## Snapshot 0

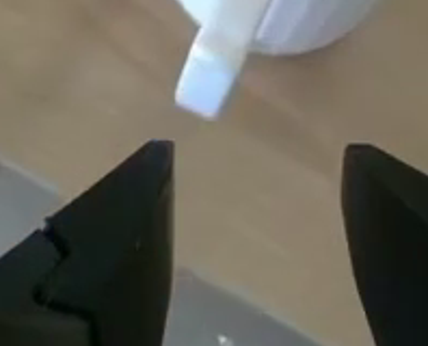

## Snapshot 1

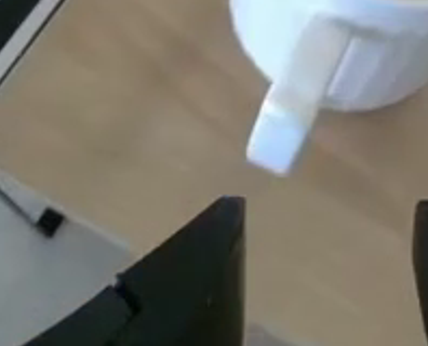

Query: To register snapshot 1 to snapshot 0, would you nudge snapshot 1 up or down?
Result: Up.
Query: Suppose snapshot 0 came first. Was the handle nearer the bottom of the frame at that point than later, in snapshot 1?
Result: No.
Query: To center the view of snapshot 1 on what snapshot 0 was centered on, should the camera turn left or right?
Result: Right.
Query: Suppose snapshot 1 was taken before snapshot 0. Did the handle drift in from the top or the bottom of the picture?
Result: The bottom.
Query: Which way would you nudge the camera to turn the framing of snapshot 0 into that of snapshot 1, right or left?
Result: Left.
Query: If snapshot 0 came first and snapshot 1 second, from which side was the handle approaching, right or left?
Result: Left.
